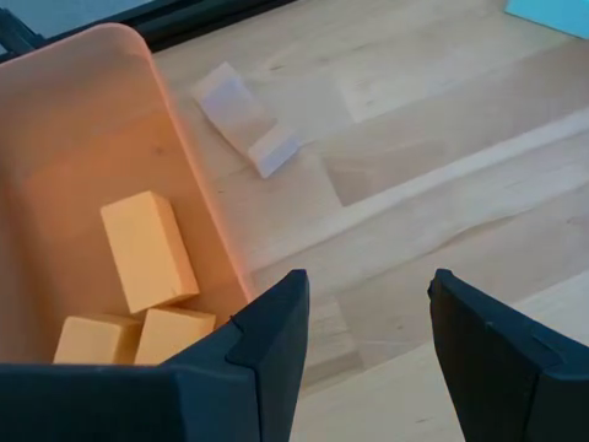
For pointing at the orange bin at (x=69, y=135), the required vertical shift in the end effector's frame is up.
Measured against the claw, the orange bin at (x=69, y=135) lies left.
